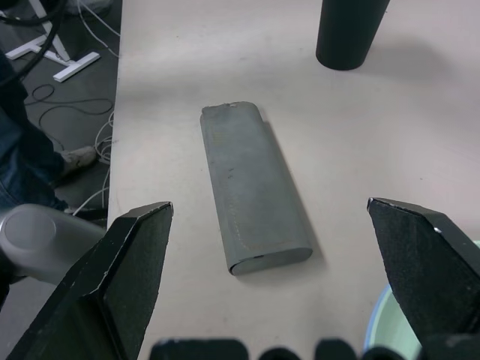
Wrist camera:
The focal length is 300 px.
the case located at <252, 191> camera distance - 223 millimetres.
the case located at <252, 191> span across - 65 millimetres.
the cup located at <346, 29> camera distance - 306 millimetres.
